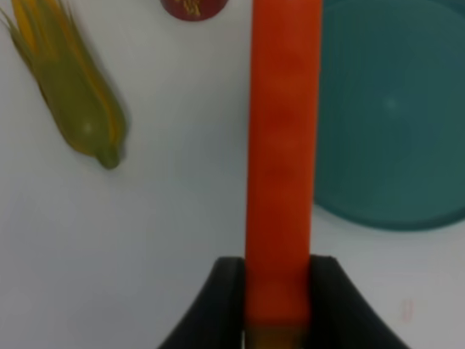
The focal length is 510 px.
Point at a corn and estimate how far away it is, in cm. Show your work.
Position in the image: (70, 80)
Opposite edges: (38, 86), (91, 58)
Size in pixels = √((91 - 38)² + (86 - 58)²) = 60 px
Actual size ≈ 4.6 cm
Depth = focal length · actual size / size in pixels = 510 · 4.6 / 60 = 39.1 cm
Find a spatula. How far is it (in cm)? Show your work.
Position in the image: (284, 130)
Opposite edges: (249, 162), (313, 164)
Size in pixels = √((313 - 249)² + (164 - 162)²) = 64 px
Actual size ≈ 1.3 cm
Depth = focal length · actual size / size in pixels = 510 · 1.3 / 64 = 10.4 cm
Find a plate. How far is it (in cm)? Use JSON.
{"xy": [417, 114], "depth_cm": 41.6}
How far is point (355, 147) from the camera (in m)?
0.41
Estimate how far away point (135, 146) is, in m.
0.42
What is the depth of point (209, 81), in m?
0.43
